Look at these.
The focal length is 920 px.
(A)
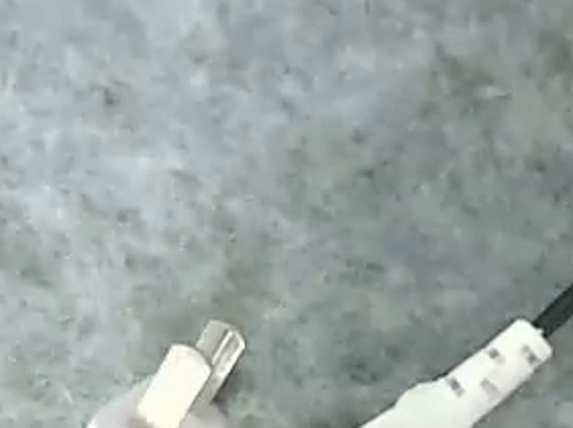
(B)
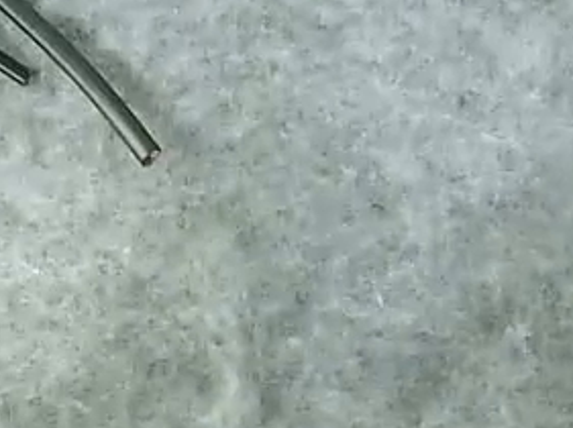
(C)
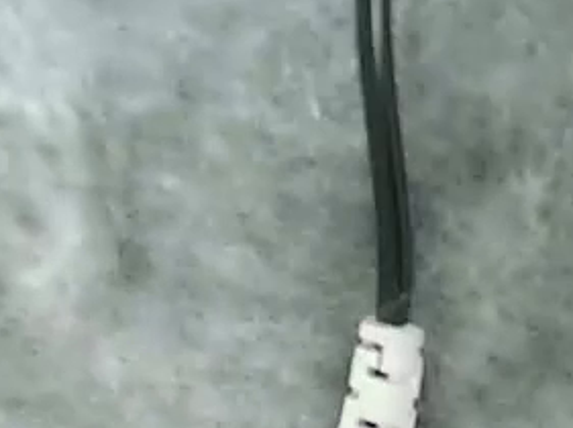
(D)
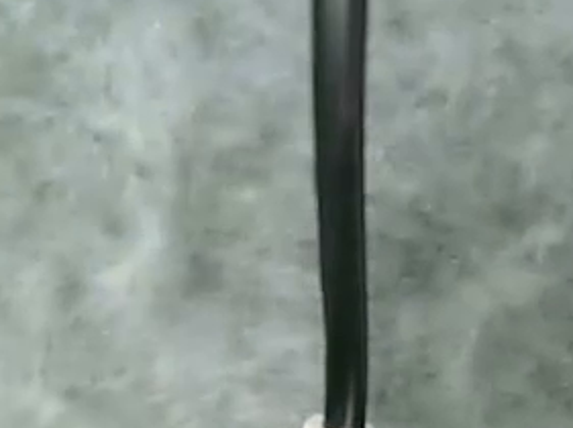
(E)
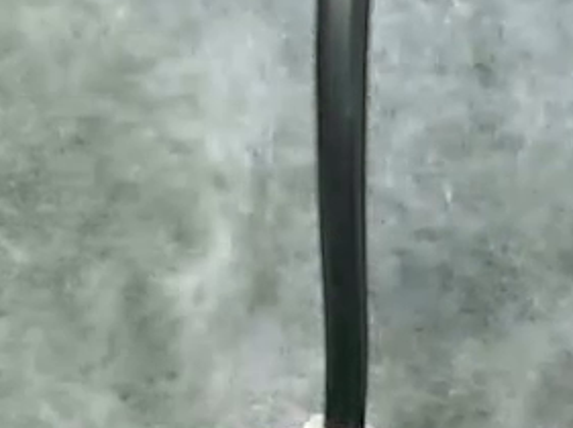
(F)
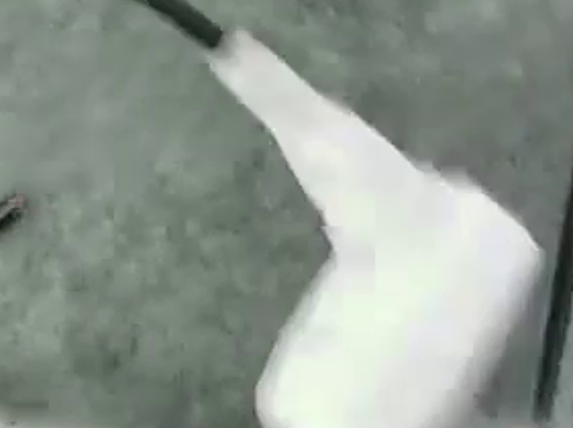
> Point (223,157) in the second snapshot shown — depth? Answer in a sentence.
I'd say 8.3 inches.
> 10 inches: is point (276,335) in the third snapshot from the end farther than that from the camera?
No.
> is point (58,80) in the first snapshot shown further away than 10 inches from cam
No.
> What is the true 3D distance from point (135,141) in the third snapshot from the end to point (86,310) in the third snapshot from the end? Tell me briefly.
About 1.1 inches.
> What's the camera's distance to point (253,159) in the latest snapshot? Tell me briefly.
Roughly 7.4 inches from the viewpoint.
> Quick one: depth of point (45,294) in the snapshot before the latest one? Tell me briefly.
Maybe 6.1 inches.
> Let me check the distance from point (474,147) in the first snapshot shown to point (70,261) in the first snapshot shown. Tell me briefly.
Roughly 2.5 inches in a straight line.
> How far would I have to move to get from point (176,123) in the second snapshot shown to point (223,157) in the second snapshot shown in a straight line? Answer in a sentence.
That's roughly 0.5 inches.
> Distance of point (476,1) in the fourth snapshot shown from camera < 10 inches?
Yes.
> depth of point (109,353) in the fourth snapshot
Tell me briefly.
6.0 inches from the camera.
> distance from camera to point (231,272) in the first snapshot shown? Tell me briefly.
5.6 inches.
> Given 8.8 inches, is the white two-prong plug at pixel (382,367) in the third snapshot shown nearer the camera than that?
Yes.
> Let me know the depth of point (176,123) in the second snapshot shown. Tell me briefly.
Estimated at 8.5 inches.
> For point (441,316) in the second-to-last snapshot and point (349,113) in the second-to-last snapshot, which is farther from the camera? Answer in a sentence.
Point (441,316) in the second-to-last snapshot is more distant.
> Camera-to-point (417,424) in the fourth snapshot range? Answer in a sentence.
It's roughly 5.8 inches from the lens.
